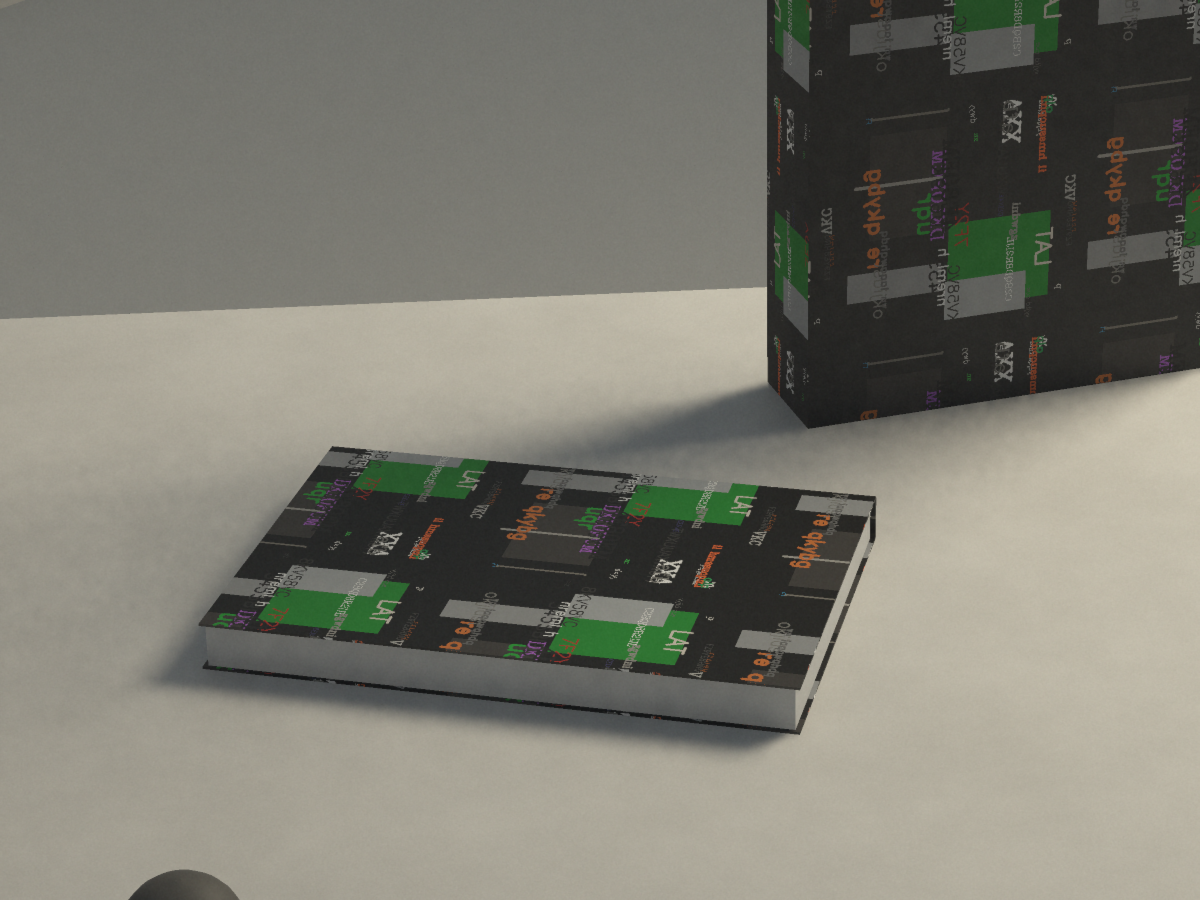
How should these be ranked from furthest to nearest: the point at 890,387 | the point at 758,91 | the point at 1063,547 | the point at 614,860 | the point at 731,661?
1. the point at 758,91
2. the point at 890,387
3. the point at 1063,547
4. the point at 731,661
5. the point at 614,860

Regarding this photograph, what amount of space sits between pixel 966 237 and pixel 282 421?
316 millimetres

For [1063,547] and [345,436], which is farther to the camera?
[345,436]

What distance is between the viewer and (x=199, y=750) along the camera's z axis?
119.1 cm

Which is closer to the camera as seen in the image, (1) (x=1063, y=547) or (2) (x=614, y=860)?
(2) (x=614, y=860)

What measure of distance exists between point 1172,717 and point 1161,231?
0.314 meters

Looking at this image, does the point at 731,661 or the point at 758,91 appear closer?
the point at 731,661

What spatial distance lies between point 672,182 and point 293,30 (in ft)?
2.883

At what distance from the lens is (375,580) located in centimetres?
126.6

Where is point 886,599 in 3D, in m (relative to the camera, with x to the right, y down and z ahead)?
(0.114, 0.060, 1.284)

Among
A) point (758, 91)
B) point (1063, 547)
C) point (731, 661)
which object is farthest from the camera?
point (758, 91)

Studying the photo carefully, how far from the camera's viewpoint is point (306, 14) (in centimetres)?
496.4

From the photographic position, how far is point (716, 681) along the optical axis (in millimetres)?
1192

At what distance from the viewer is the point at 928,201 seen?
139.6cm

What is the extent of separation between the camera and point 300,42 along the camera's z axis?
484.3 cm

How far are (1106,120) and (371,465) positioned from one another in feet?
1.164

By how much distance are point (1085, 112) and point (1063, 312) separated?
9.4cm

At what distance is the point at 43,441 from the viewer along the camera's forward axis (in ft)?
4.706

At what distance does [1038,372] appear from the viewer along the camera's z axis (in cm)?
145.0

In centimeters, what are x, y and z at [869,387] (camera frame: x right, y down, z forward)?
(12.0, -2.8, 142.7)

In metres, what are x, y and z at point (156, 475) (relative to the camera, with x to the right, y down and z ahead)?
(-0.193, 0.011, 1.401)

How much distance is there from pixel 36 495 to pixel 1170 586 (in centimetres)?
48.2

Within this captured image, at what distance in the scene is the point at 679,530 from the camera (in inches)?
51.11
